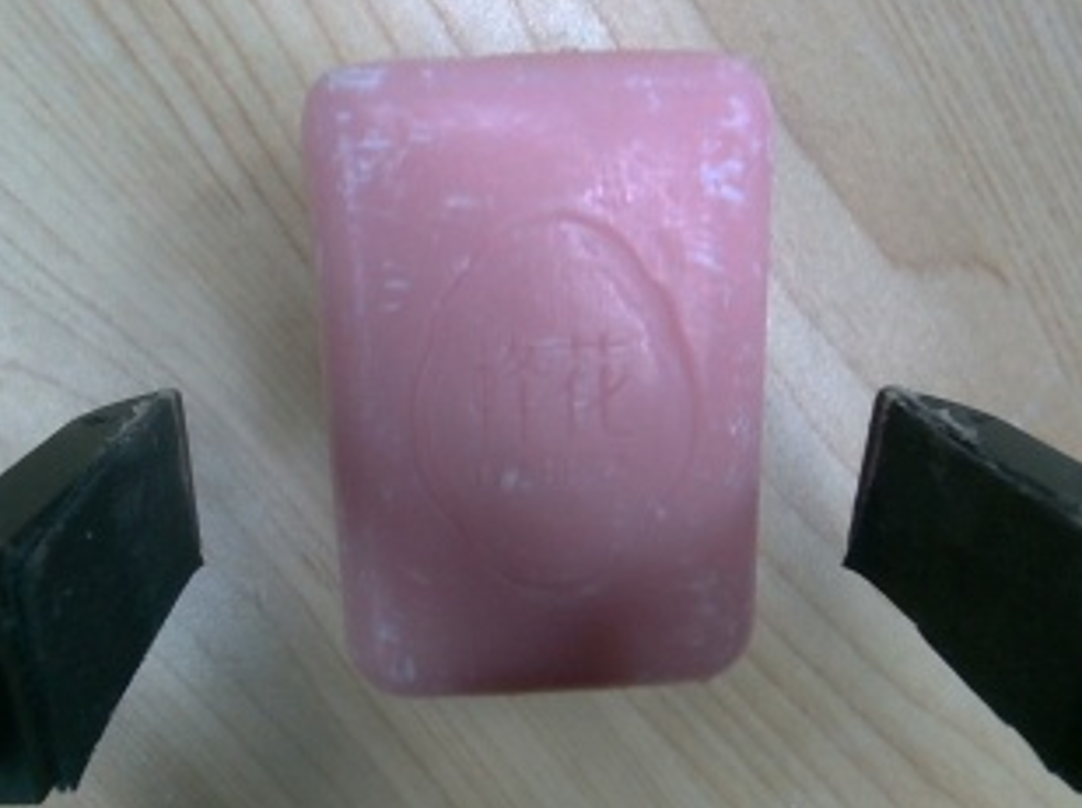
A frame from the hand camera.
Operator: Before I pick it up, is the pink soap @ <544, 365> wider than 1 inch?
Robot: Yes
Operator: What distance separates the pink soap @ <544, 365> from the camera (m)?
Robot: The pink soap @ <544, 365> is at a depth of 0.081 metres.
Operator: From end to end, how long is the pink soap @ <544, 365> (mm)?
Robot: Taking its longest dimension, the pink soap @ <544, 365> measures about 70 millimetres.
